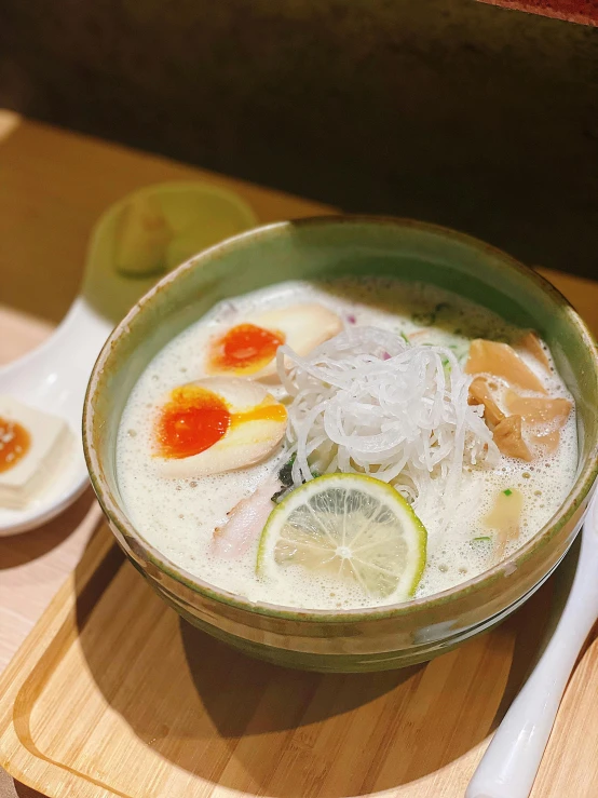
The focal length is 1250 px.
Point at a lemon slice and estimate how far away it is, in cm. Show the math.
Location: (347, 535)
Endpoints: (269, 522), (424, 550)
Apparent span = √((424 − 269)² + (550 − 522)²) = 158 px
Physical span ≈ 5.1 cm
Depth = focal length × physical span ÷ apparent span = 1250 × 5.1 ÷ 158 = 40.3 cm
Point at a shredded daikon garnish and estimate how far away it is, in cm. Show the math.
Location: (383, 414)
Endpoints: (280, 373), (495, 459)
Apparent span = √((495 − 280)² + (459 − 373)²) = 232 px
Physical span ≈ 7.9 cm
Depth = focal length × physical span ÷ apparent span = 1250 × 7.9 ÷ 232 = 42.6 cm
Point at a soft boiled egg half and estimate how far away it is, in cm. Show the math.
Location: (217, 427)
Endpoints: (155, 443), (285, 408)
Apparent span = √((285 − 155)² + (443 − 408)²) = 135 px
Physical span ≈ 4.8 cm
Depth = focal length × physical span ÷ apparent span = 1250 × 4.8 ÷ 135 = 44.4 cm
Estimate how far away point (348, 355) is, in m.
0.452
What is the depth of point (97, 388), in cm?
42.7
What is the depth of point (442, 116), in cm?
54.5
